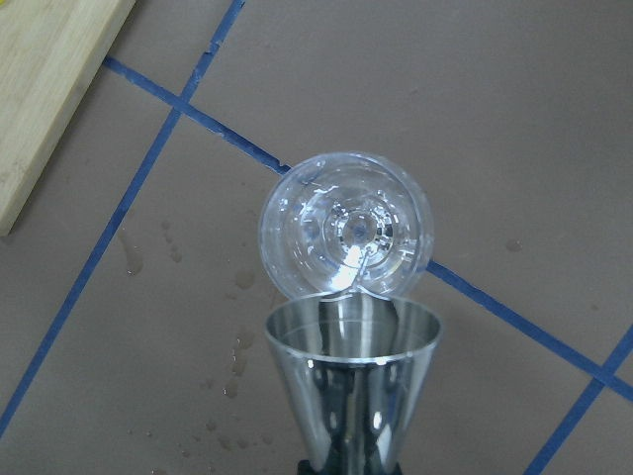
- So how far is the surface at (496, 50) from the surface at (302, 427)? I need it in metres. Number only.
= 0.301
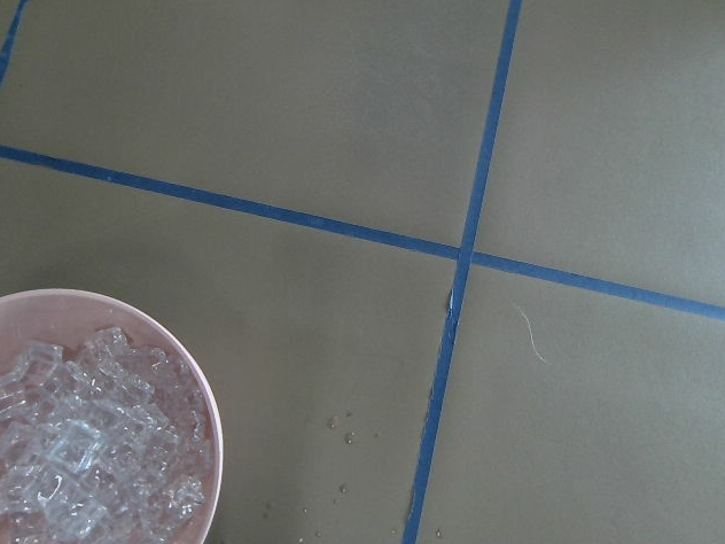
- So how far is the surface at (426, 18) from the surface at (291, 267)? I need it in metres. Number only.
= 0.241
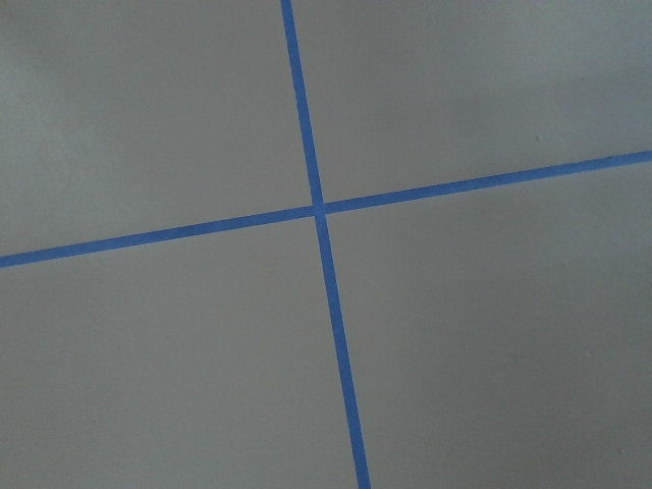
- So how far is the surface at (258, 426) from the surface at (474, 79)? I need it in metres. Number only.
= 0.360
